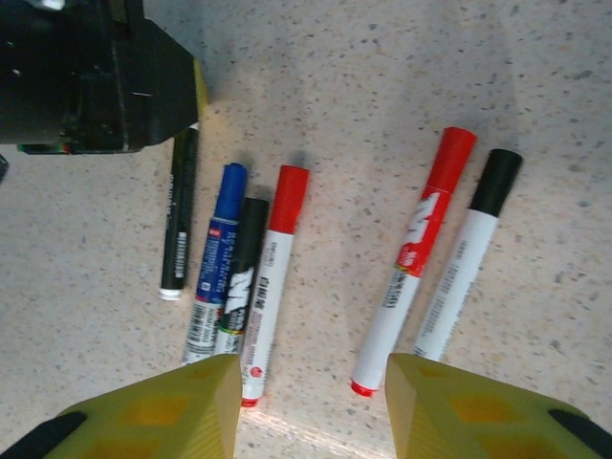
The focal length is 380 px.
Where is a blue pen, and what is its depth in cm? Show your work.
Location: (215, 259)
Edge pixels: (201, 261), (228, 267)
Span in the image = √((228 − 201)² + (267 − 261)²) = 28 px
Real span ≈ 1.7 cm
Depth = focal length × real span ÷ span in the image = 380 × 1.7 ÷ 28 = 23.1 cm
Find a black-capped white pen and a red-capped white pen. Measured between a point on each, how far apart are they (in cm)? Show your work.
Black-capped white pen: pixel (466, 263), depth ≈ 17.8 cm
Red-capped white pen: pixel (274, 277), depth ≈ 21.5 cm
Offset across the image ≈ 9.5 cm
Depth offset = 21.5 − 17.8 = 3.7 cm
Distance = √(offset across the image² + depth offset²) = √(9.5² + 3.7²) = 10.2 cm
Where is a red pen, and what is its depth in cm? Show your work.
Location: (418, 256)
Edge pixels: (361, 394), (462, 129)
Span in the image = √((462 − 361)² + (394 − 129)²) = 284 px
Real span ≈ 14.3 cm
Depth = focal length × real span ÷ span in the image = 380 × 14.3 ÷ 284 = 19.1 cm
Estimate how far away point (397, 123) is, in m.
0.206
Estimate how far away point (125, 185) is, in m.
0.275
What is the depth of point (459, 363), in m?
0.192
